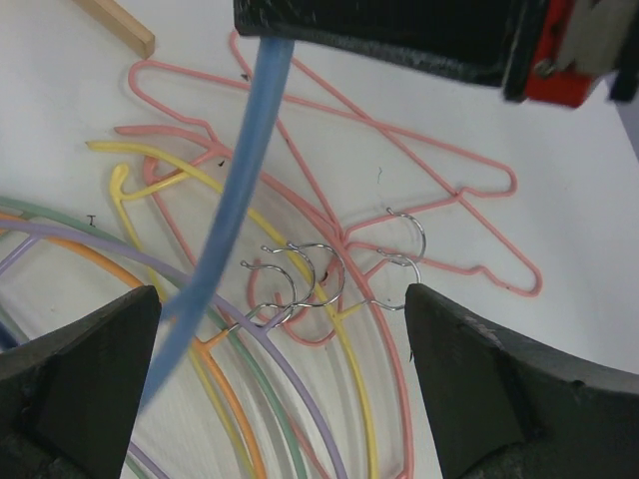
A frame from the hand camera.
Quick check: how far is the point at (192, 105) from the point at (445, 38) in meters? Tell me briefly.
About 0.329 metres.
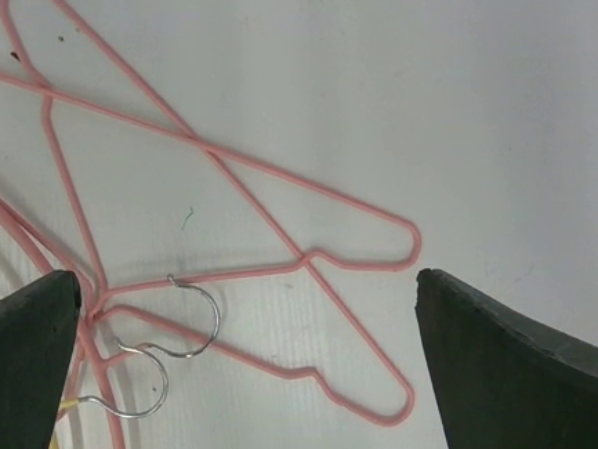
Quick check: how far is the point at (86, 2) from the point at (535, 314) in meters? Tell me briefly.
About 0.381 metres.
